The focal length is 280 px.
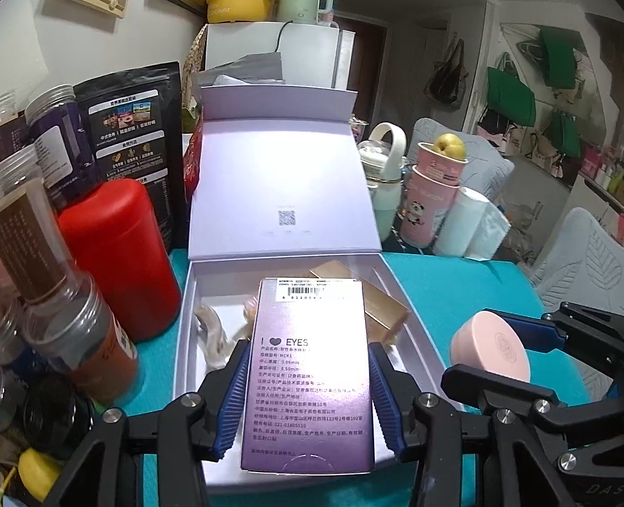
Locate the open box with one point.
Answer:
(201,376)

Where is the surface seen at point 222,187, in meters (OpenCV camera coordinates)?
(-0.106, -0.081, 0.312)

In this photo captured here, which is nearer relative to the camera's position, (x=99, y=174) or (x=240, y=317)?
(x=99, y=174)

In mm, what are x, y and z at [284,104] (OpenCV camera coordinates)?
(-38, -220, 359)

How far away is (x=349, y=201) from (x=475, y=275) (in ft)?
0.835

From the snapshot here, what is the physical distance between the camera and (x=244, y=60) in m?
0.440

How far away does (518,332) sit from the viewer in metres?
0.119

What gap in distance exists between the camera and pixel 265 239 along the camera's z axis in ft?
0.982

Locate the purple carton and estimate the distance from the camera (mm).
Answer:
(307,376), 101 mm

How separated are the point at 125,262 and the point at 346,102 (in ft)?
1.182

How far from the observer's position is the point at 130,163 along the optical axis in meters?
0.255

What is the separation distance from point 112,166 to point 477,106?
6.621 feet

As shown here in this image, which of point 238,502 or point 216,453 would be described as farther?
point 238,502

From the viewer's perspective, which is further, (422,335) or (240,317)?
(240,317)

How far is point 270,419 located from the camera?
89 mm

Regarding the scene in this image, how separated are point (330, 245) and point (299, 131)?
0.598 feet

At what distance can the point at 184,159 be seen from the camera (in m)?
0.317

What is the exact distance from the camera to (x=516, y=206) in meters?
1.685

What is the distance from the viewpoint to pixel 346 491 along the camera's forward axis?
0.520ft
